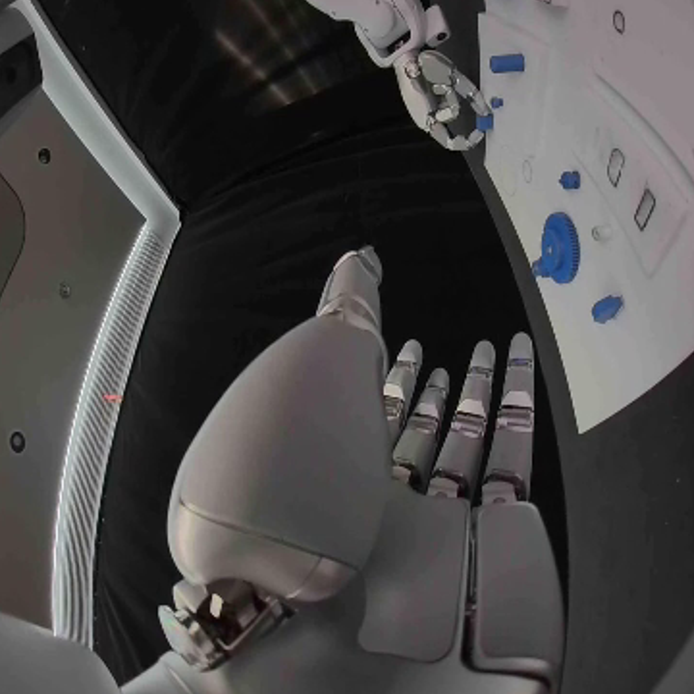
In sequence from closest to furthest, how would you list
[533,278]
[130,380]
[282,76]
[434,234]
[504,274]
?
[533,278], [504,274], [434,234], [282,76], [130,380]

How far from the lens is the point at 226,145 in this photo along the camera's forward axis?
3.951ft

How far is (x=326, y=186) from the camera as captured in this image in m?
1.04

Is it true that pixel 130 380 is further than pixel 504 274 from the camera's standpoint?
Yes

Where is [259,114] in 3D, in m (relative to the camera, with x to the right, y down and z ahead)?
(-0.429, -0.925, 1.068)

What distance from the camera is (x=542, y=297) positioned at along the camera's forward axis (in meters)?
0.28

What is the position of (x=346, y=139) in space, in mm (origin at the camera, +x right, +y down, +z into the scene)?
(5, -787, 1106)

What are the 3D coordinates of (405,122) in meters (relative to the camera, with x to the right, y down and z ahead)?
(0.280, -0.807, 1.013)

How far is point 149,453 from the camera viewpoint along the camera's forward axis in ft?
2.93

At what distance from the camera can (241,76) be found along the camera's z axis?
3.011 feet

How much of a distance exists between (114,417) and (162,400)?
1.379 feet

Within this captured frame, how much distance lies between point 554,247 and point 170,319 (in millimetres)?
1443

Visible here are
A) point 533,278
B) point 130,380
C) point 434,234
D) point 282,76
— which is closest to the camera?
point 533,278

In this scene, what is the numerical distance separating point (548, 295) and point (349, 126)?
1.17 m

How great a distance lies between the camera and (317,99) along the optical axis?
100.3 cm

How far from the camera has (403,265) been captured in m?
0.77

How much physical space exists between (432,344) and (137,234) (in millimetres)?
1686

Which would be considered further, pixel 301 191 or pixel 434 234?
pixel 301 191

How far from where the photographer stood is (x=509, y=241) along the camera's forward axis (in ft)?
1.11

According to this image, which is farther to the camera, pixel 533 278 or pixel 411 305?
pixel 411 305

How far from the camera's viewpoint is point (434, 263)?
0.73 m

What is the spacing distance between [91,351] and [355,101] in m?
1.64

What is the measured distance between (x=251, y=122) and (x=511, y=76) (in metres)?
1.31
